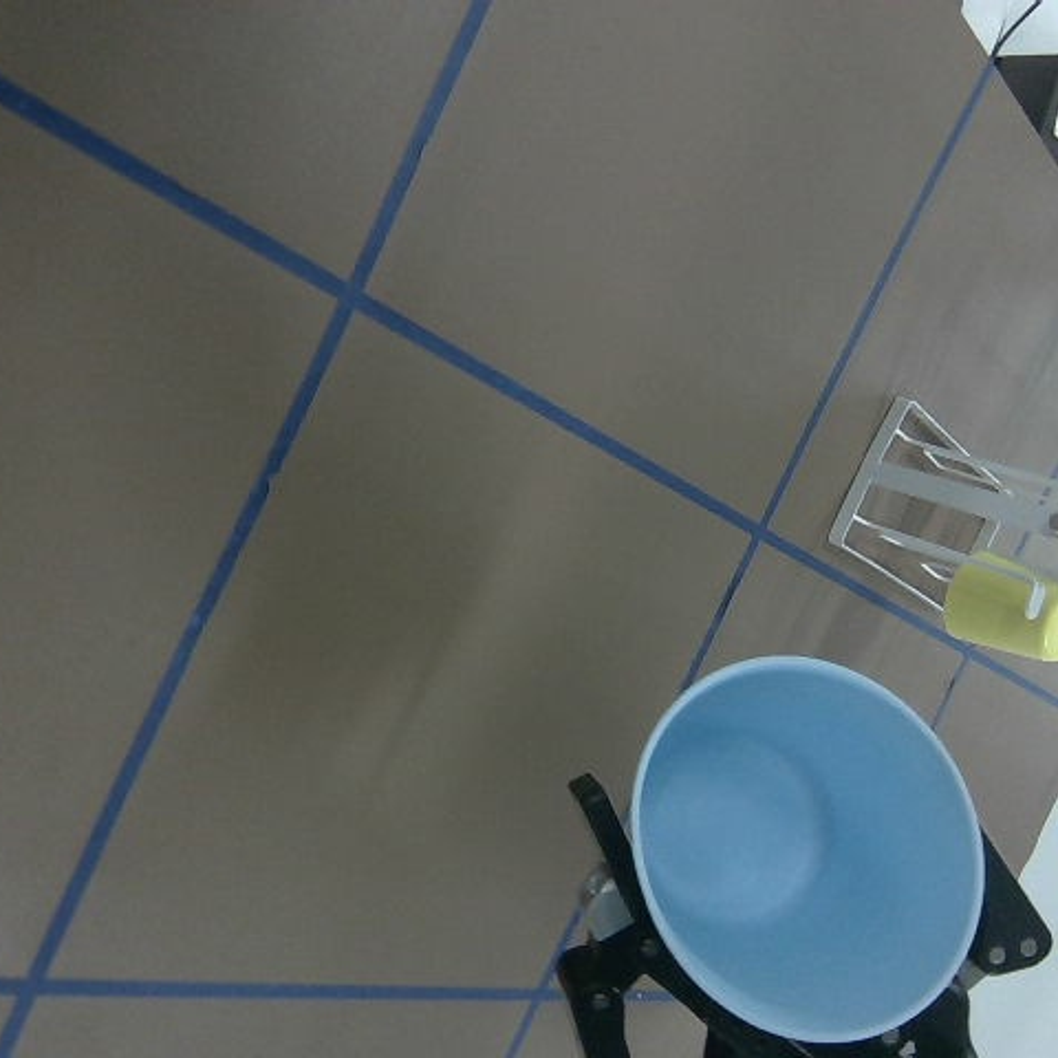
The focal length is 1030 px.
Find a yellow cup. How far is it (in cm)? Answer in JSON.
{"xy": [984, 607], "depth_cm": 80.2}
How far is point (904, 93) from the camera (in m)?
0.734
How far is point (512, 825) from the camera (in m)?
0.722
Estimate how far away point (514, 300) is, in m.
0.590
